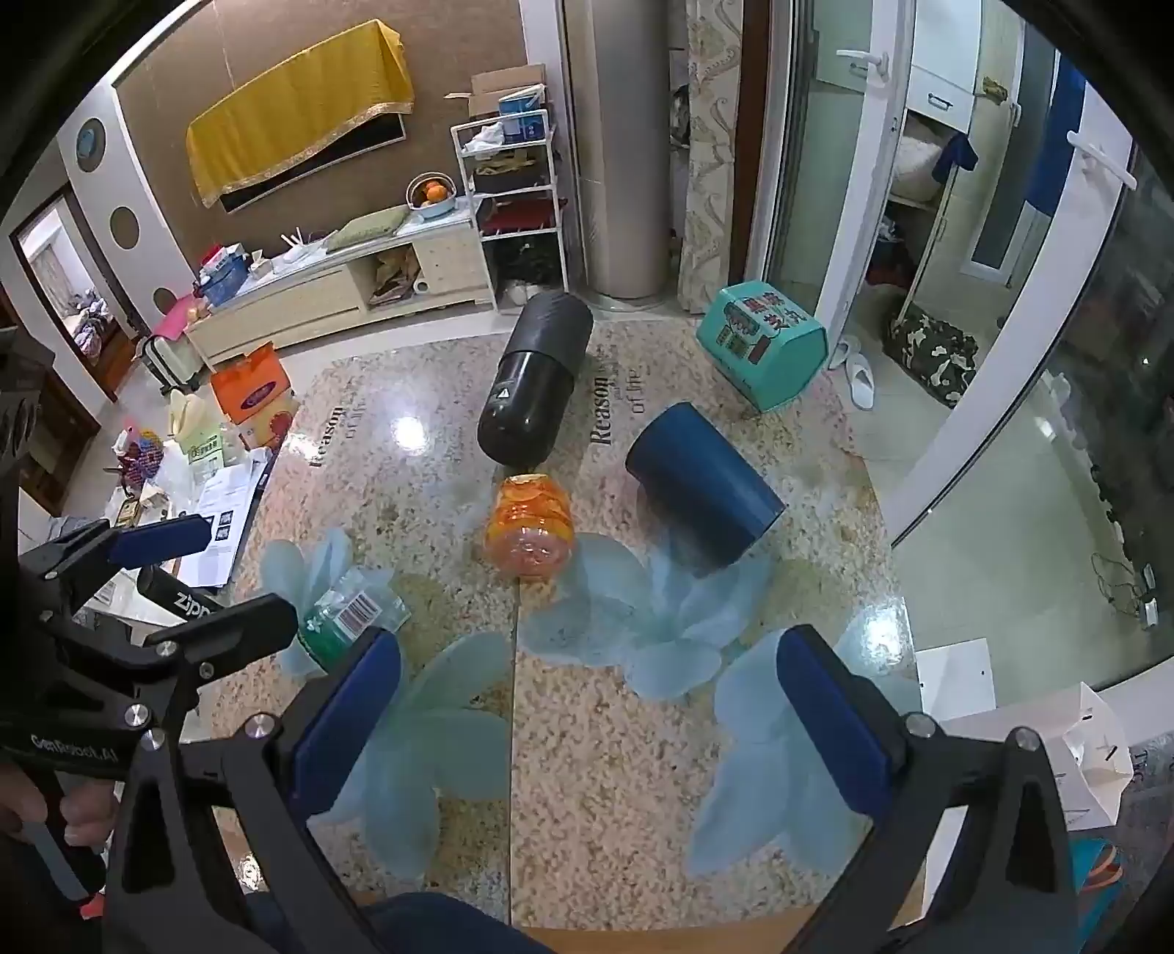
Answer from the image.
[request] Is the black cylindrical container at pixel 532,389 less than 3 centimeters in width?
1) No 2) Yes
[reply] 1) No
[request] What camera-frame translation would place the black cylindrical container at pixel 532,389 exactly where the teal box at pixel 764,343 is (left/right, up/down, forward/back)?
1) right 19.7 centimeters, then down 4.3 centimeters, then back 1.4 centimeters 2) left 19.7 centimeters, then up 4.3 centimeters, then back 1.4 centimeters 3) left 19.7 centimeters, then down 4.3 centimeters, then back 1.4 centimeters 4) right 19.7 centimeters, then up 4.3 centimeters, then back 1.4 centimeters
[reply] 4) right 19.7 centimeters, then up 4.3 centimeters, then back 1.4 centimeters
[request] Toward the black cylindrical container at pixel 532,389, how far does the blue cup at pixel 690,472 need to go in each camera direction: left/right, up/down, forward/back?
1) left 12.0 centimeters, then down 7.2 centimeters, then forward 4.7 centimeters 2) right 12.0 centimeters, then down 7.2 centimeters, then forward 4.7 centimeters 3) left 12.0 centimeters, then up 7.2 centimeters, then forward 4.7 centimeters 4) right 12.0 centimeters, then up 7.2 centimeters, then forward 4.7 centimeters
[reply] 3) left 12.0 centimeters, then up 7.2 centimeters, then forward 4.7 centimeters
